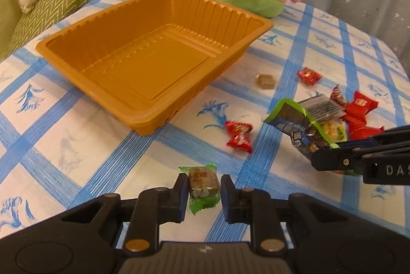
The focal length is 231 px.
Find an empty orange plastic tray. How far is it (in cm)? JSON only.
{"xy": [156, 57], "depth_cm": 33.1}
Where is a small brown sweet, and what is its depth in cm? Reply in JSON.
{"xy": [265, 81], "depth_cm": 30.7}
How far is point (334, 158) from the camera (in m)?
0.172
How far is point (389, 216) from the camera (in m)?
0.194
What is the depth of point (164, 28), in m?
0.388
